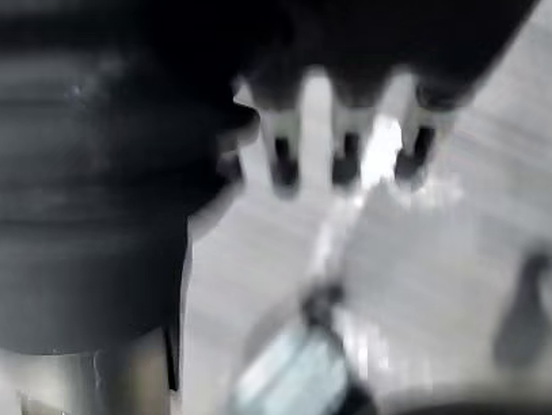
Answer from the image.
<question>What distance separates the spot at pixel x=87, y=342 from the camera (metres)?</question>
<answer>The spot at pixel x=87, y=342 appears at a camera distance of 0.068 metres.</answer>
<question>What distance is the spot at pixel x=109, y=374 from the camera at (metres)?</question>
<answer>The spot at pixel x=109, y=374 sits 0.075 metres from the camera.</answer>
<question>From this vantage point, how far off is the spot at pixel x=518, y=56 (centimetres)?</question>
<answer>Along the camera's viewing axis, the spot at pixel x=518, y=56 is 60.2 centimetres out.</answer>
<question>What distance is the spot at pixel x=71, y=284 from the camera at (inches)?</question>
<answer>The spot at pixel x=71, y=284 sits 2.5 inches from the camera.</answer>
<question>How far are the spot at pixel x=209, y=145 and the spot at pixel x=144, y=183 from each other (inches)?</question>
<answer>Between the spot at pixel x=209, y=145 and the spot at pixel x=144, y=183, the distance is 0.5 inches.</answer>
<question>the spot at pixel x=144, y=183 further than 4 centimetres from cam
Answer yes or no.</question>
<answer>Yes</answer>
